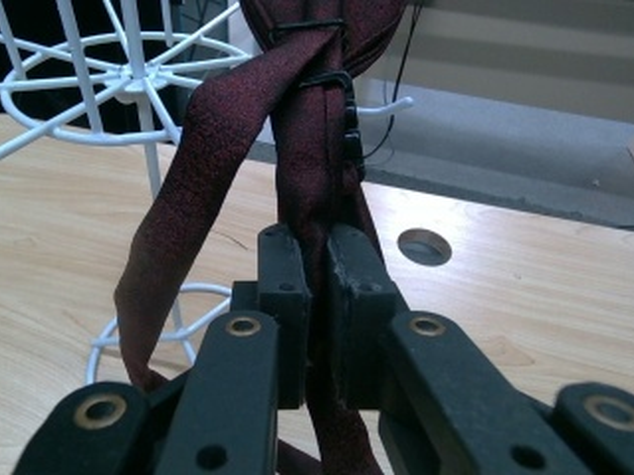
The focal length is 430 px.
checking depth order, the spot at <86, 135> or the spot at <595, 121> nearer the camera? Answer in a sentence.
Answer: The spot at <86, 135> is nearer the lens.
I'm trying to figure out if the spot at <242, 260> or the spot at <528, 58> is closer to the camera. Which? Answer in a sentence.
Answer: The closer one is the spot at <242, 260>.
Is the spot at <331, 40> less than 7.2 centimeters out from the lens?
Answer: no
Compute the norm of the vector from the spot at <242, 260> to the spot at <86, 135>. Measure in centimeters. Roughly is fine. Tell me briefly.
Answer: Roughly 25 centimeters.
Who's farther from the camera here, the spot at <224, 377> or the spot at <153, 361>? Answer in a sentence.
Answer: The spot at <153, 361> is further.
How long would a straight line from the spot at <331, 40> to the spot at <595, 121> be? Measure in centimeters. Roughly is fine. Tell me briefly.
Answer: Roughly 247 centimeters in a straight line.
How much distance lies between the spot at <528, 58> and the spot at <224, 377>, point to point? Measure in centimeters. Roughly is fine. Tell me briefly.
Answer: About 156 centimeters.
